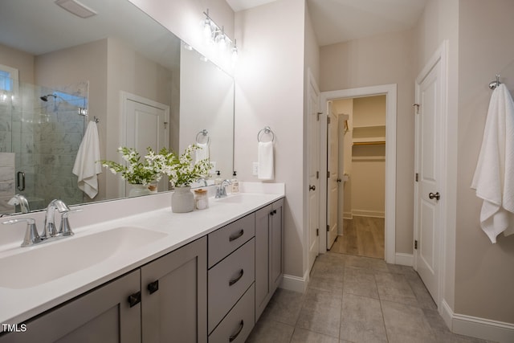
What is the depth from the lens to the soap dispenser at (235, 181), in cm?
223.4
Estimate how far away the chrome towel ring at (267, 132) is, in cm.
220.6
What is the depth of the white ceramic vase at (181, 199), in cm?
140.2
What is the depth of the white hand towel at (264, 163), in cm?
214.5
